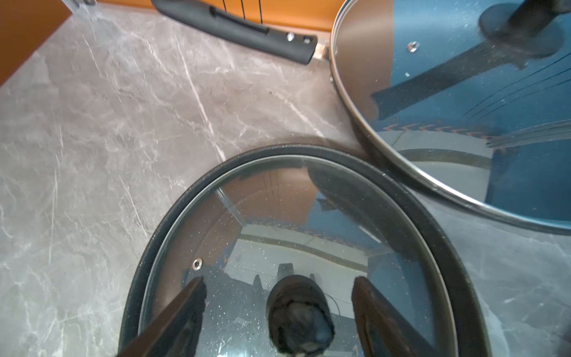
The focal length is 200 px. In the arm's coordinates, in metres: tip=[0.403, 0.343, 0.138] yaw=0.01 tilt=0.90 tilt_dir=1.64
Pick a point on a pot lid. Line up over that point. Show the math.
Pot lid: at (288, 214)
Spot straight below the gripper: (284, 285)
Offset right in the image ≈ 0.002 m
Offset up in the image ≈ 0.062 m
Image right, in the arm's axes = (cos(yaw), sin(yaw)) = (cos(0.01), sin(0.01)) = (1.000, 0.010)
Image up, in the arm's axes = (-sin(yaw), cos(yaw)) = (-0.010, 1.000)
Move = offset right * image right + offset up * image up = 0.002 * (1.000, 0.010) + 0.062 * (-0.010, 1.000) = (0.001, 0.062) m
Target = tip + move = (0.403, 0.343) + (0.001, 0.062) = (0.404, 0.405) m
Length of the move = sqrt(0.001^2 + 0.062^2) = 0.062 m
Already lined up (within 0.02 m)? 0.062 >= 0.02, so no
